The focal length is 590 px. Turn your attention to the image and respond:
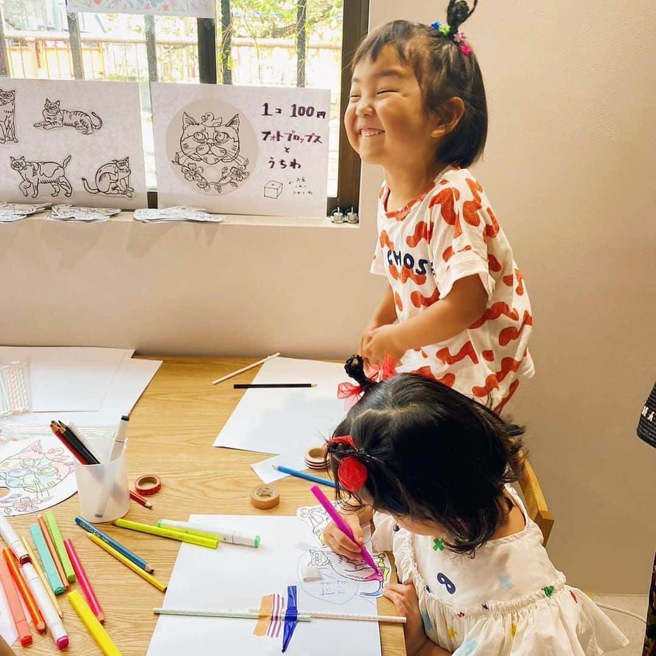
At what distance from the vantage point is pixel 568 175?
123cm

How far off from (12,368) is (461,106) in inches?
39.3

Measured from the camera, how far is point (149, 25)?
1.24 metres

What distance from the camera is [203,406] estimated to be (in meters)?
1.12

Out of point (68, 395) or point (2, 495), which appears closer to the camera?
point (2, 495)

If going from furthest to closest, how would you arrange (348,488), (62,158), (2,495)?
1. (62,158)
2. (2,495)
3. (348,488)

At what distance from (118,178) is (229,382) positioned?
0.52 meters

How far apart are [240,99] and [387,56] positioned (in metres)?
0.47

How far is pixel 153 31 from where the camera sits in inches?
49.1

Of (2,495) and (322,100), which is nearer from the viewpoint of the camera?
(2,495)

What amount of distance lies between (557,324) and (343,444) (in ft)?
2.73

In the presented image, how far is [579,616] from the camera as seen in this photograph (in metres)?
0.73

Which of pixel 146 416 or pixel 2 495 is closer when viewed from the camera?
pixel 2 495

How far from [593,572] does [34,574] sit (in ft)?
4.79

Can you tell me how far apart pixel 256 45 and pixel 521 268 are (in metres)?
0.75

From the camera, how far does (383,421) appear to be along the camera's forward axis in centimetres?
69

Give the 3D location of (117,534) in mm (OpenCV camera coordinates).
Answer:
(-285, 280, 798)

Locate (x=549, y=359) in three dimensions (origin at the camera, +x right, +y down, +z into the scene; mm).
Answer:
(517, 73, 1377)

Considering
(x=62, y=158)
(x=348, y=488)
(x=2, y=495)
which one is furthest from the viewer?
(x=62, y=158)

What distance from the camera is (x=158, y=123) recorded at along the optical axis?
1256 mm

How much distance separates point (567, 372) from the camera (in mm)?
1388

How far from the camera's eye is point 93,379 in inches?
47.4

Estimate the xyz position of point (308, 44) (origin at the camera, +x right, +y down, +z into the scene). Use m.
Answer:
(-0.04, -0.60, 1.25)
